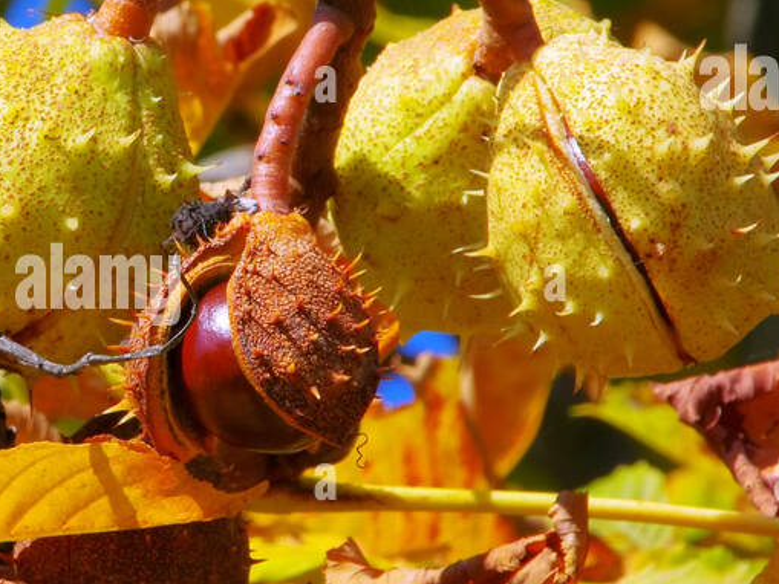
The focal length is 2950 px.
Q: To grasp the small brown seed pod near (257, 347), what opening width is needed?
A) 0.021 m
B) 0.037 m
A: B) 0.037 m
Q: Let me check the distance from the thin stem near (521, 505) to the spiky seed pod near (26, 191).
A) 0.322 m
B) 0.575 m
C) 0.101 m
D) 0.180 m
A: C) 0.101 m
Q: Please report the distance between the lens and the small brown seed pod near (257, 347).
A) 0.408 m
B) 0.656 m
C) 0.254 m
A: A) 0.408 m
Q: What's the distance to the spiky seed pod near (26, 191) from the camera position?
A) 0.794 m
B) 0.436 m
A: B) 0.436 m
